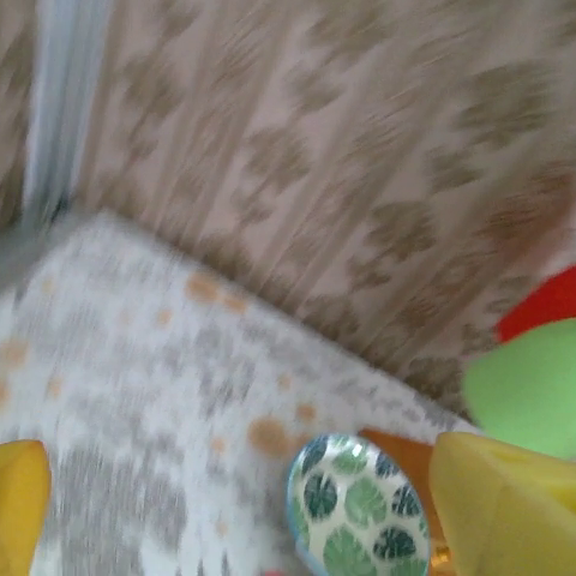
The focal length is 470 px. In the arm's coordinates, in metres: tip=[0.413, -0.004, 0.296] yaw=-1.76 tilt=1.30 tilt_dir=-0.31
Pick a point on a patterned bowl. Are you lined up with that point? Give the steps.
Patterned bowl: at (359, 510)
Spot straight below the gripper: below the picture
Gap right in the picture ≈ 0.216 m
Gap up in the picture ≈ 0.115 m
Picture right, in the arm's axes = (cos(yaw), sin(yaw)) = (cos(-1.76), sin(-1.76)) = (-0.188, -0.982)
Picture up, in the arm's axes = (-sin(yaw), cos(yaw)) = (0.982, -0.188)
Move = gap right · picture right + gap up · picture up = 0.216 · (-0.188, -0.982) + 0.115 · (0.982, -0.188) = (0.072, -0.234) m
Target = tip + move = (0.413, -0.004) + (0.072, -0.234) = (0.485, -0.238) m
Length of the move = √(0.072² + (-0.234)²) = 0.245 m
Lined up (within 0.02 m)? 0.245 ≥ 0.02, so no
